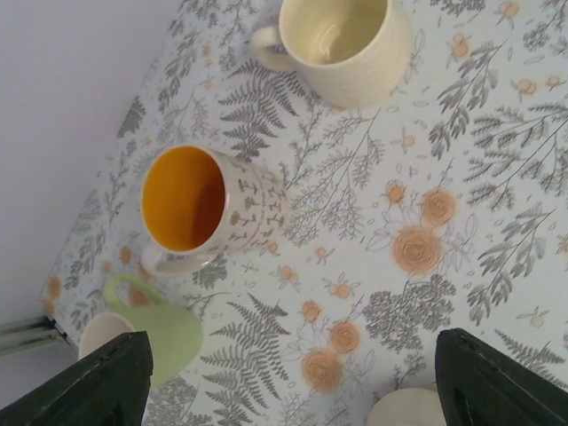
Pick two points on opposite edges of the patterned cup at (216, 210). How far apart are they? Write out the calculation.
True size ≈ 13.2 cm
Edges: (141, 210), (287, 210)
Size in pixels = 287 - 141 = 146 px
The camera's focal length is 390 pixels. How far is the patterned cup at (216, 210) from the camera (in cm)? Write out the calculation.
Distance from the camera = focal length · true size / size in pixels = 390 · 13.2 / 146 = 35.3 cm
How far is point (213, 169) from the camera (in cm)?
34.0
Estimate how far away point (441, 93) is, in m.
0.338
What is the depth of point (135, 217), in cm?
47.8
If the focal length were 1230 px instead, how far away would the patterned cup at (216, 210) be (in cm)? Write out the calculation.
Distance from the camera = focal length · true size / size in pixels = 1230 · 13.2 / 146 = 111.2 cm
